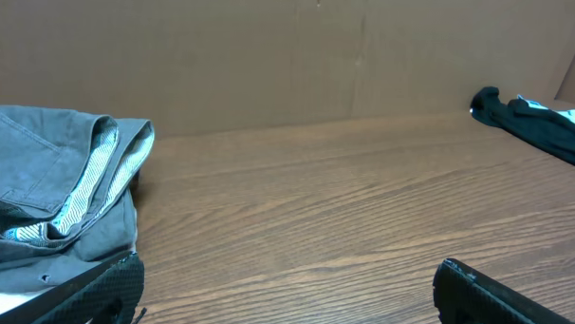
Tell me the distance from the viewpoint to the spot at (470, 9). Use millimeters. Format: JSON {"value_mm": 647}
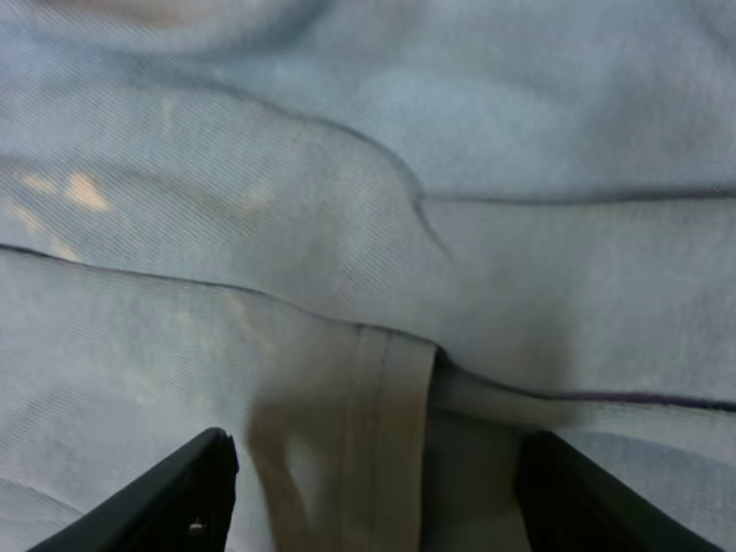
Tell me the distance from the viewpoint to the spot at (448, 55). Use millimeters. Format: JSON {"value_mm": 93}
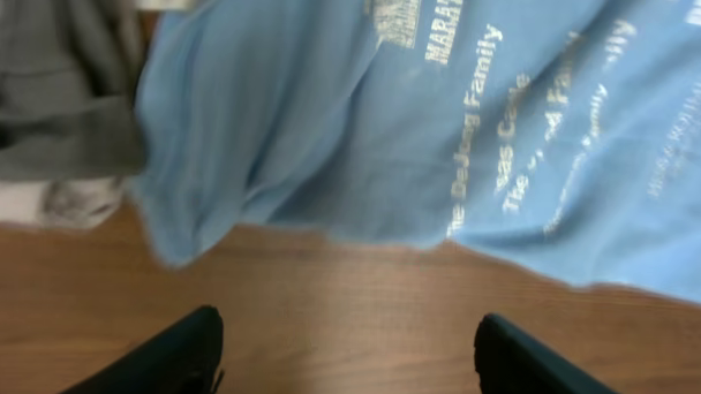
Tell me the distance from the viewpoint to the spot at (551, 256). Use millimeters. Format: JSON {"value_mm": 247}
